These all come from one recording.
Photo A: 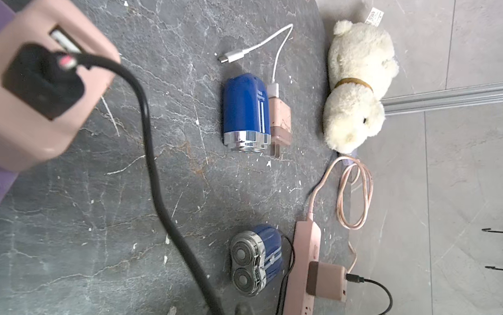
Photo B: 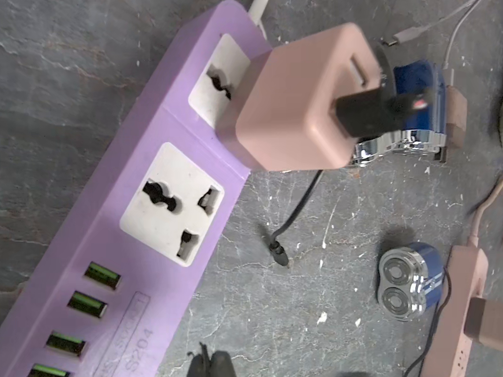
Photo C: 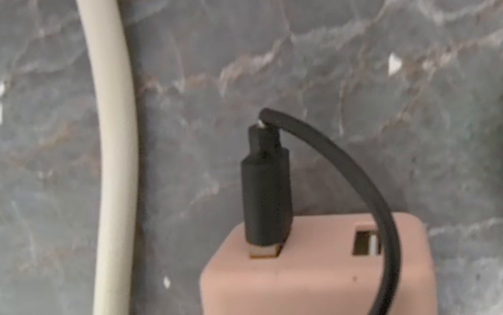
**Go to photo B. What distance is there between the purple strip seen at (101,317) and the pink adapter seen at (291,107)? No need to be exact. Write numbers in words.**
eighty-seven millimetres

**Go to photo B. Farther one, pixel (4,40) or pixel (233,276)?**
pixel (233,276)

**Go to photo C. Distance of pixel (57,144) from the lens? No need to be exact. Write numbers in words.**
one hundred six millimetres

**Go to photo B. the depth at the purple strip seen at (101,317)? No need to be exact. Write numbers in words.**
ninety-six millimetres

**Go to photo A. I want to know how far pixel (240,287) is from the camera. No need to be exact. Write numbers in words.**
two hundred fifty-one millimetres

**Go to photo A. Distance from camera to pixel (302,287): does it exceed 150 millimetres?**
yes

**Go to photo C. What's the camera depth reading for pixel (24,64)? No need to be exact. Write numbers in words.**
one hundred four millimetres

